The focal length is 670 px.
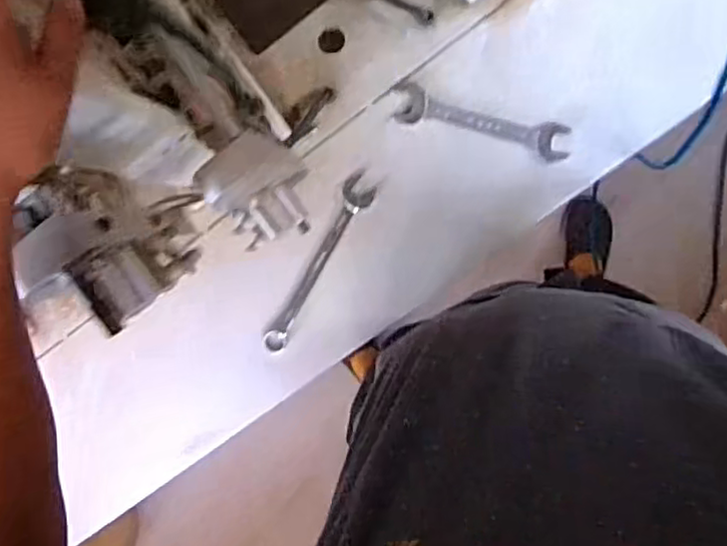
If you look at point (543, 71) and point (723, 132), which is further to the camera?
point (723, 132)

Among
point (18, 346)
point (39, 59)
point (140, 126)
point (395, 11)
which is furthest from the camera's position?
point (395, 11)

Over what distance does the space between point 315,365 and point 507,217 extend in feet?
1.121

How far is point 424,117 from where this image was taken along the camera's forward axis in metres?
0.916

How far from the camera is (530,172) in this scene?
3.014 ft

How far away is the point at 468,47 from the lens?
89.8 centimetres

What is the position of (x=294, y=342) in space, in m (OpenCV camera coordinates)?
(-0.099, 0.100, 0.960)

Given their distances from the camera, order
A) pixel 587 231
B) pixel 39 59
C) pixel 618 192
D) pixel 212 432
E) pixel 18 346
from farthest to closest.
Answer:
pixel 618 192
pixel 587 231
pixel 212 432
pixel 18 346
pixel 39 59

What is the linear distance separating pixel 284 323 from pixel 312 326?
0.040 meters

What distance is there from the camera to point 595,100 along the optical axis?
35.88 inches

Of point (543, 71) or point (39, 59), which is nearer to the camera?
point (39, 59)

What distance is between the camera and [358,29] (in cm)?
90.5

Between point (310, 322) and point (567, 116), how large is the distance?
45.1 centimetres

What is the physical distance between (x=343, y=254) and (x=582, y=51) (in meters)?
0.420

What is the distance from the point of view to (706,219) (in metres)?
1.463

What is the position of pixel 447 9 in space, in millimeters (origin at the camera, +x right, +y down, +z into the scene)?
(111, -351, 892)

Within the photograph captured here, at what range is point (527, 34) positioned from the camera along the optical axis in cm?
89.8

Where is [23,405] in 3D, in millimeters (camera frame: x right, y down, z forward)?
(-196, 77, 379)

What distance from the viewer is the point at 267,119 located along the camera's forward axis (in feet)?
3.003

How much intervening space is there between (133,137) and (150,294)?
5.88 inches

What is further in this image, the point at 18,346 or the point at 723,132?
the point at 723,132

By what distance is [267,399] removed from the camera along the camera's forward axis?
990 mm

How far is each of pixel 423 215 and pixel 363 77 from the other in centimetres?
20.6
